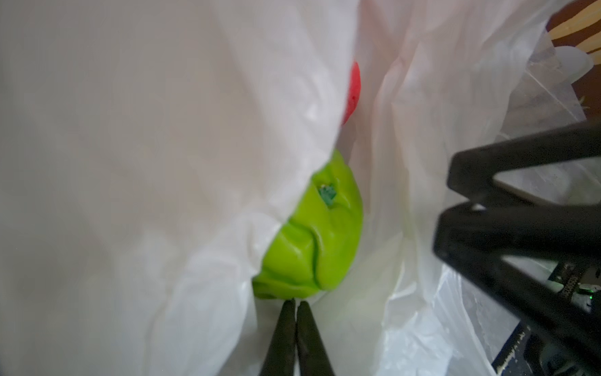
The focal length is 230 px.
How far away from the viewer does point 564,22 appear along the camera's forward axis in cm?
38.7

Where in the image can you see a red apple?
(354, 90)

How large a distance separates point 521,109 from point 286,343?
0.379 m

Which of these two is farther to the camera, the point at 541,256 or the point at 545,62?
the point at 545,62

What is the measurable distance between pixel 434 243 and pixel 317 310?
0.083 m

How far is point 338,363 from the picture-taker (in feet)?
0.405

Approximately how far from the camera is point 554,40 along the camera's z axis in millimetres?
401

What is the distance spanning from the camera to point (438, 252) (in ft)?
0.233

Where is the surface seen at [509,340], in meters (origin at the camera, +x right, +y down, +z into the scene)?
(0.189, 0.129, 0.213)

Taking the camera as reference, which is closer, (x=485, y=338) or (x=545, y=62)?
(x=485, y=338)

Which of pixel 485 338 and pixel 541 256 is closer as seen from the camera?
pixel 541 256

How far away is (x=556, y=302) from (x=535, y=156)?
47 mm

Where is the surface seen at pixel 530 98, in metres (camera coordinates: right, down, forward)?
(0.299, -0.110, 0.305)

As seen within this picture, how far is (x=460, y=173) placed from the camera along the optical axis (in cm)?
9.5

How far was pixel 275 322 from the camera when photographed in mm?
126

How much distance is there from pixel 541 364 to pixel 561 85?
1.195 ft

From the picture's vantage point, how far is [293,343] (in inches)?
2.91

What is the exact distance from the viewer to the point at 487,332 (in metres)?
0.204

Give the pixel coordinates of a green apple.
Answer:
[319,238]
